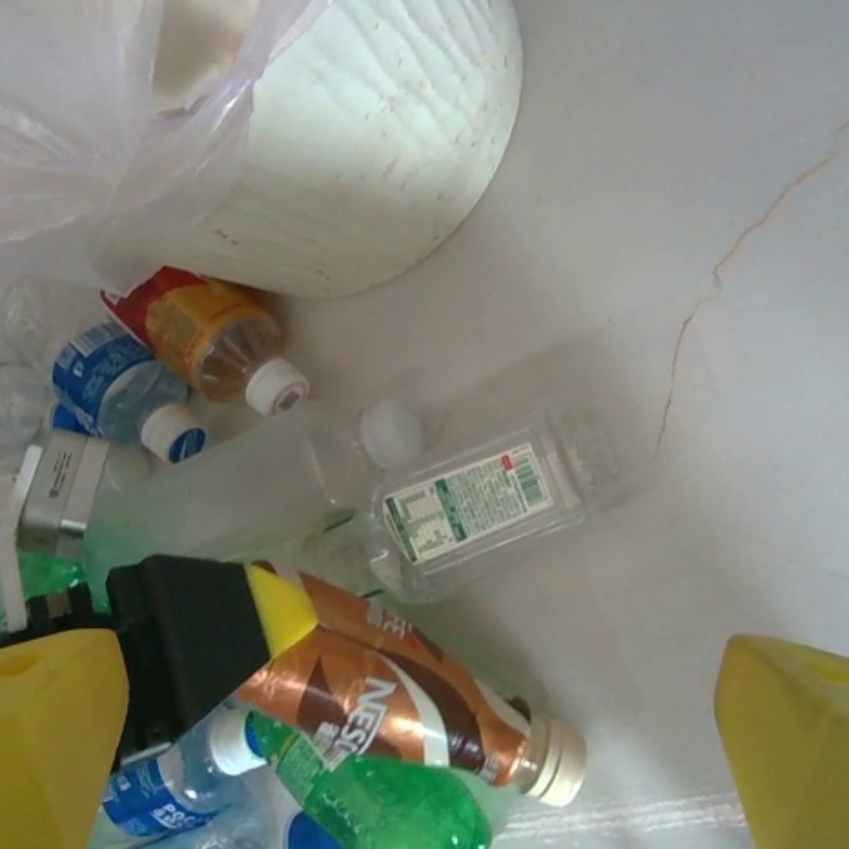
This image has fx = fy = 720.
Operator: Would choosing the orange-labelled bottle at <212, 334> be an error if the request was for whichever of the orange-labelled bottle at <212, 334> and the brown-labelled bottle at <396, 693> is further right in the image?
Robot: yes
Operator: If the camera image were flipped horizontally, on which side of the orange-labelled bottle at <212, 334> would the brown-labelled bottle at <396, 693> appear, right or left?
Robot: left
